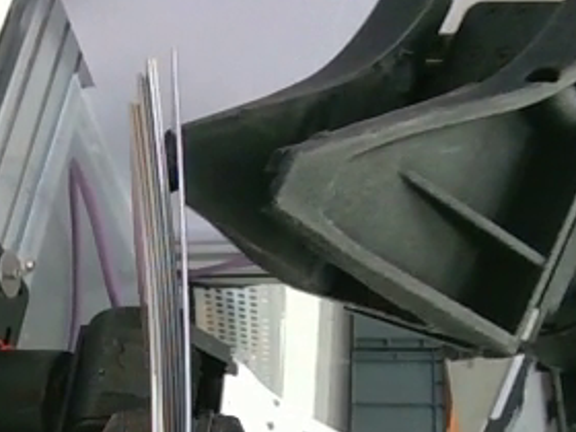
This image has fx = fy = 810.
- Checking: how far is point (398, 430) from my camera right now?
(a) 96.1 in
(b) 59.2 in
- (a) 96.1 in
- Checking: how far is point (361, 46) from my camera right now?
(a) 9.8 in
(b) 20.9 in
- (a) 9.8 in
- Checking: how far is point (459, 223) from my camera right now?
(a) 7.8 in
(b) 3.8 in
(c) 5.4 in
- (a) 7.8 in
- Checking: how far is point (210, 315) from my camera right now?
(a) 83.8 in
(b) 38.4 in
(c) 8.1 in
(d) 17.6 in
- (b) 38.4 in
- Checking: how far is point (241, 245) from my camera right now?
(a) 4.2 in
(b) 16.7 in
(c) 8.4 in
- (c) 8.4 in
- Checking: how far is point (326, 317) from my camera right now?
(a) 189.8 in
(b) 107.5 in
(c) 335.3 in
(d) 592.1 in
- (b) 107.5 in
